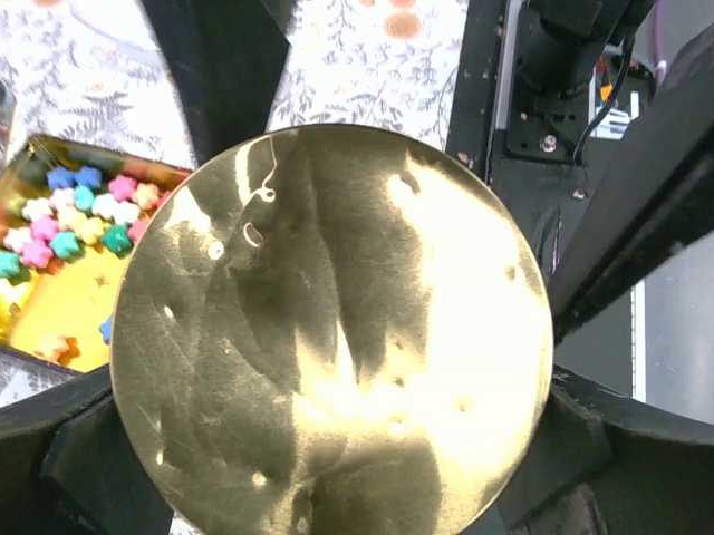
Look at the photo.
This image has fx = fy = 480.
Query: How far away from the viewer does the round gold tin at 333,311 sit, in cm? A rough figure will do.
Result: 9 cm
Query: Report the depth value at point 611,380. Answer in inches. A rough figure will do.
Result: 14 in
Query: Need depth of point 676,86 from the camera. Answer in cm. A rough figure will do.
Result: 10 cm
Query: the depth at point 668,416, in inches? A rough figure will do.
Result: 3 in
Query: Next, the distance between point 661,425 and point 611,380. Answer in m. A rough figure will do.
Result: 0.32 m
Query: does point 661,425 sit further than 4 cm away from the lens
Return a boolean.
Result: true
